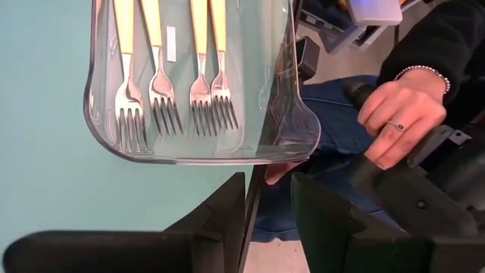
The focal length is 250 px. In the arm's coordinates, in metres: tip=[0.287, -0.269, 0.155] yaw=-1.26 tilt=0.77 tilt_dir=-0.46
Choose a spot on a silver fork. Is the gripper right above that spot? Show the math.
Silver fork: at (129, 102)
Where the gripper would land: (165, 182)
Gap right in the image ≈ -0.038 m
Gap up in the image ≈ 0.074 m
Image right, in the arm's axes = (cos(yaw), sin(yaw)) = (cos(-1.26), sin(-1.26)) = (0.306, -0.952)
Image up, in the arm's axes = (-sin(yaw), cos(yaw)) = (0.952, 0.306)
Move = gap right * image right + gap up * image up = -0.038 * (0.306, -0.952) + 0.074 * (0.952, 0.306) = (0.059, 0.059) m
Goal = tip + move = (0.287, -0.269) + (0.059, 0.059) = (0.346, -0.210) m
Length of the move = sqrt(0.059^2 + 0.059^2) = 0.083 m
Lined up (within 0.02 m)? 0.083 >= 0.02, so no
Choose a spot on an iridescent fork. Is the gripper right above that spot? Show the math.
Iridescent fork: at (224, 114)
Where the gripper would land: (165, 182)
Gap right in the image ≈ 0.062 m
Gap up in the image ≈ 0.078 m
Image right, in the arm's axes = (cos(yaw), sin(yaw)) = (cos(-1.26), sin(-1.26)) = (0.306, -0.952)
Image up, in the arm's axes = (-sin(yaw), cos(yaw)) = (0.952, 0.306)
Move = gap right * image right + gap up * image up = 0.062 * (0.306, -0.952) + 0.078 * (0.952, 0.306) = (0.093, -0.035) m
Goal = tip + move = (0.287, -0.269) + (0.093, -0.035) = (0.380, -0.304) m
Length of the move = sqrt(0.093^2 + (-0.035)^2) = 0.099 m
Lined up (within 0.02 m)? 0.099 >= 0.02, so no
